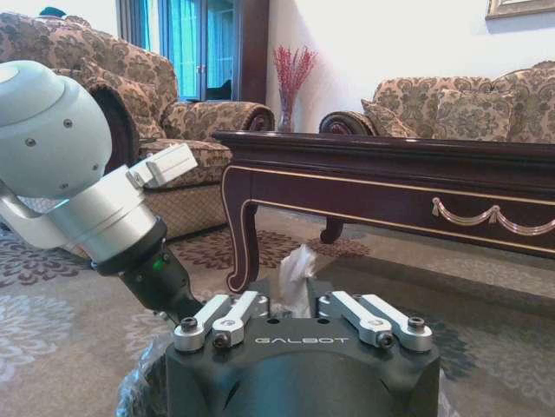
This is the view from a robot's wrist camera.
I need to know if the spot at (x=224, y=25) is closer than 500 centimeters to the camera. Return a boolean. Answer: True
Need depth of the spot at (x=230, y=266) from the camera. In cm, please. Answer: 133.5
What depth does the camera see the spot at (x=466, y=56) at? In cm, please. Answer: 242.0
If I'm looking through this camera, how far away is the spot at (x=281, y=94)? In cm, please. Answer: 306.8
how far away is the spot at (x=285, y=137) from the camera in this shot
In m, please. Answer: 0.885
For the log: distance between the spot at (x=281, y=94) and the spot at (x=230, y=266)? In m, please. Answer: 2.162
